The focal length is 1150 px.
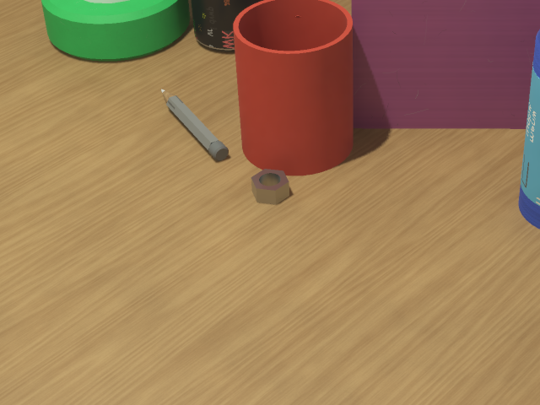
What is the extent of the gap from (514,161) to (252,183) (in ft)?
0.506

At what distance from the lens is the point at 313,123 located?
65.3 centimetres

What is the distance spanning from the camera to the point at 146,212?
65.3 centimetres

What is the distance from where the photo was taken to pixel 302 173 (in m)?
0.673

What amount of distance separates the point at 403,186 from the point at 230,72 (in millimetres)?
168

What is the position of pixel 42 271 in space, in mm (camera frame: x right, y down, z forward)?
(-121, 37, 616)

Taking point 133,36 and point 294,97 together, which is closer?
point 294,97

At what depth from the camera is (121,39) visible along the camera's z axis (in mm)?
775

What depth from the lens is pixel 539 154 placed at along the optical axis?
600 millimetres

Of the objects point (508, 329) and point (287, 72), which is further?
point (287, 72)

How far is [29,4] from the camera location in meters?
0.862

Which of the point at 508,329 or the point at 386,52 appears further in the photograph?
the point at 386,52

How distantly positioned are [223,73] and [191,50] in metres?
0.040

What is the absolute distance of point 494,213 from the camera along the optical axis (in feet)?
2.092

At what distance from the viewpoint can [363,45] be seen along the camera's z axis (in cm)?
67.5

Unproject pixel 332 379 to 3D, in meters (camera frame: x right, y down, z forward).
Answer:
(0.029, 0.083, 0.544)

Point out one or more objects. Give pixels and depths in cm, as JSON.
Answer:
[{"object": "mug", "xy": [295, 85], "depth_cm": 63.6}]

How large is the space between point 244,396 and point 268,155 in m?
0.178
